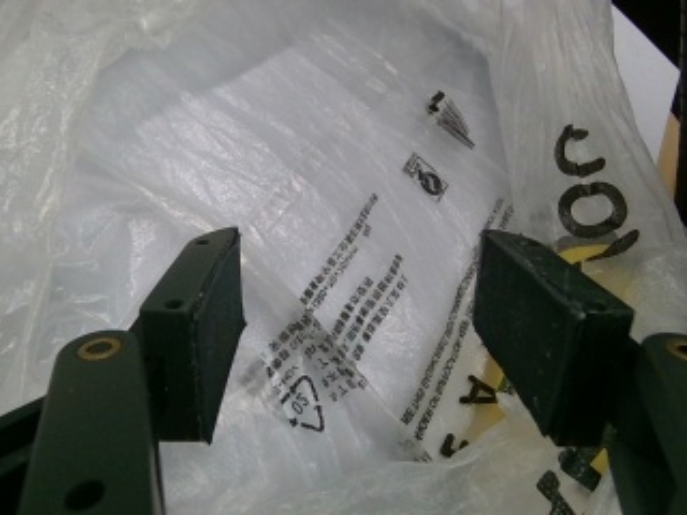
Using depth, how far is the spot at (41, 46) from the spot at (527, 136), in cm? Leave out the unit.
20.0
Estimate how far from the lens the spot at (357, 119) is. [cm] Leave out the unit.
20.2
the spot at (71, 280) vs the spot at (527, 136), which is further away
spot at (527, 136)
